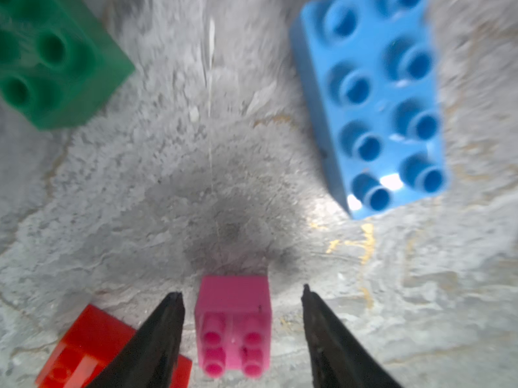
hand-cam up/down offset from the gripper axis to the light blue brick at (372, 105) (meters) = up: 0.078
hand-cam up/down offset from the gripper axis to the green brick at (37, 54) (meters) = up: 0.090
hand-cam up/down offset from the gripper axis to the red brick at (84, 349) (meters) = down: 0.018
the red brick at (84, 349) side relative to gripper (left/right) = left
the light blue brick at (372, 105) camera range (meters) = 0.064
end effector lateral offset to the light blue brick at (372, 105) (meters) = right: 0.038
distance, fingertips to the pink brick at (233, 321) (meters) = 0.010
